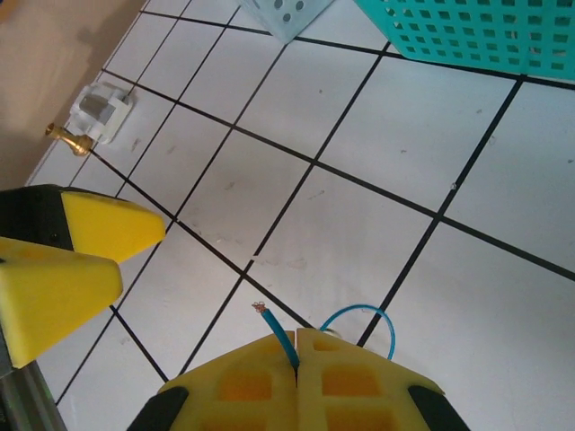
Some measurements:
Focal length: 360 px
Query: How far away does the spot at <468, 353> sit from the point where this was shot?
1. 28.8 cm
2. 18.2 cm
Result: 2.
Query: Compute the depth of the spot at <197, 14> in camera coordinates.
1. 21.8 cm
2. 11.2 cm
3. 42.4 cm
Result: 3.
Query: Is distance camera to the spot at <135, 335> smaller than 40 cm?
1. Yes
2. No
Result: 1.
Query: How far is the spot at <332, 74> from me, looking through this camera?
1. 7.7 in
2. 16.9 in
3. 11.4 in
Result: 3.
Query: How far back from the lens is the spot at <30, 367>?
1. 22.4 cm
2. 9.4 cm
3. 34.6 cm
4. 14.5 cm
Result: 3.
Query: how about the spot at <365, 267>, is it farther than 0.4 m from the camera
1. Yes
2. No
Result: 2.
